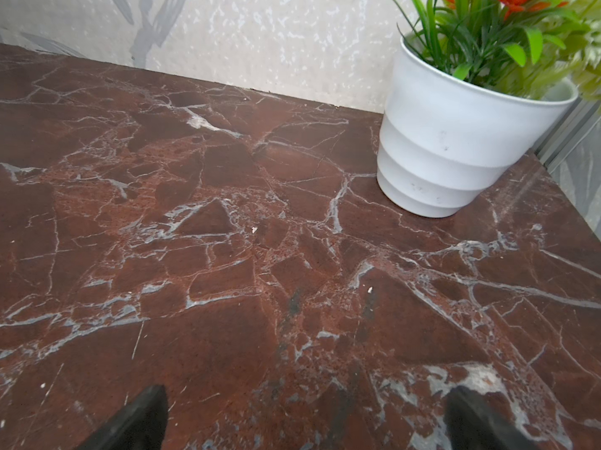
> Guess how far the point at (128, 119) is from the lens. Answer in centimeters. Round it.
The depth is 31 centimeters.
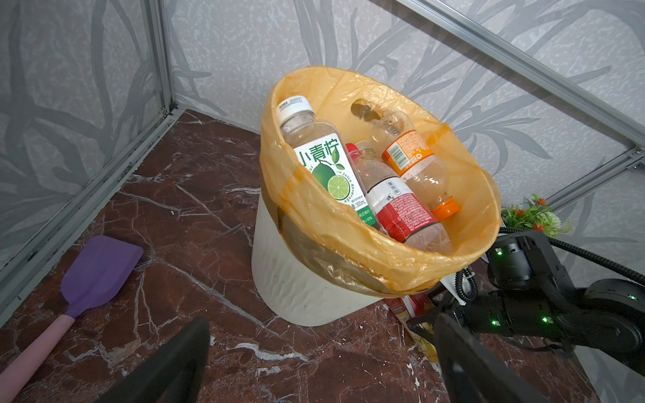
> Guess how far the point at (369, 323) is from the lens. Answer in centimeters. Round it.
The depth is 43 centimeters.
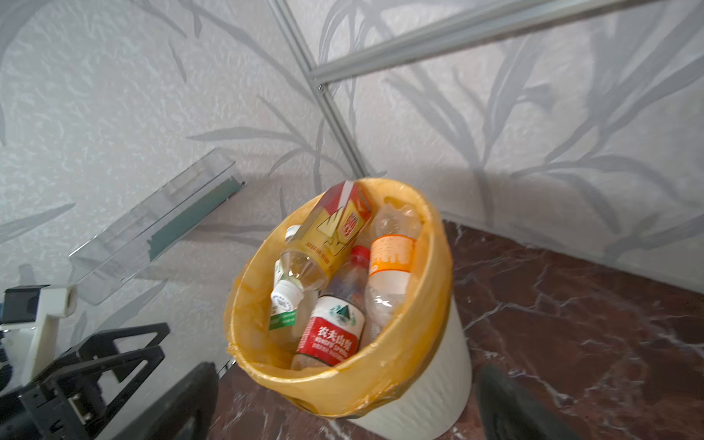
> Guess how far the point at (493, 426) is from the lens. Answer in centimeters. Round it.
The depth is 8 centimeters.
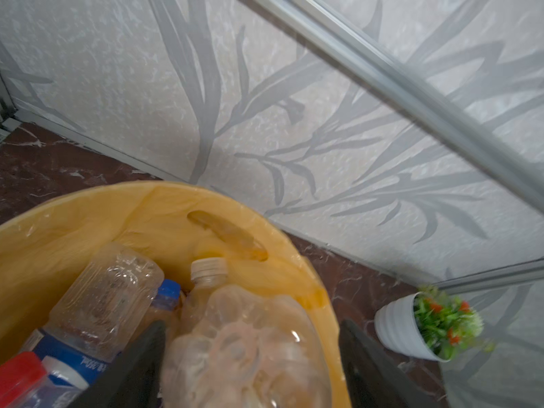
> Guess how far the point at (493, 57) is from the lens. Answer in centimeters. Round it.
The depth is 31 centimeters.
